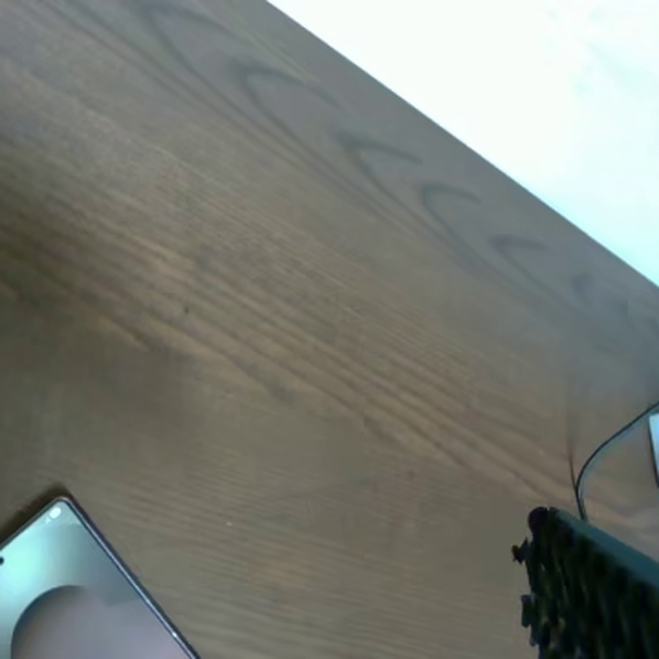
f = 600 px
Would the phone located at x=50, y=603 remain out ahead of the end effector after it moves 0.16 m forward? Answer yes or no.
no
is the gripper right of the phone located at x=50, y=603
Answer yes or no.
yes
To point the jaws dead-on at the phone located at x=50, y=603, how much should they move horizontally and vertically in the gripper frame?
0.093 m left, then 0.162 m down
